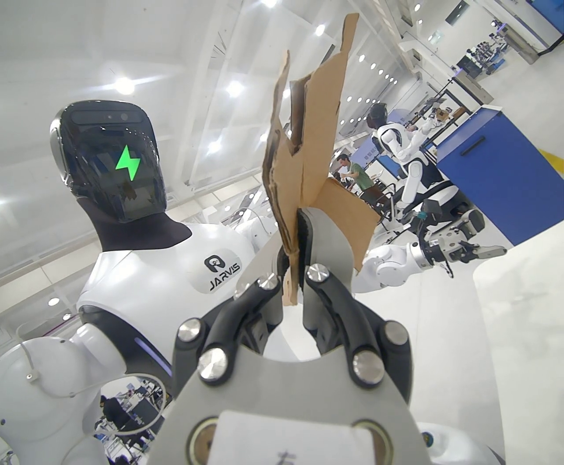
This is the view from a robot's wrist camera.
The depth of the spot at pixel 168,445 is 43 mm.
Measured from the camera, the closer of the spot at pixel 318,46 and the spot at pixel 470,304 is the spot at pixel 470,304.
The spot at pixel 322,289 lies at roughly 81 mm from the camera.
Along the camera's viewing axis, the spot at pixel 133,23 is 2889 mm out.
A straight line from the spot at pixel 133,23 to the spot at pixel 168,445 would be 4865 mm long.
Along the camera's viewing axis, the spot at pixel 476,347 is 1095 mm out.
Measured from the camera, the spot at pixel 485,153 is 1145 mm away.
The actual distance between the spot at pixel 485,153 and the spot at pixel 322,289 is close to 1568 mm.
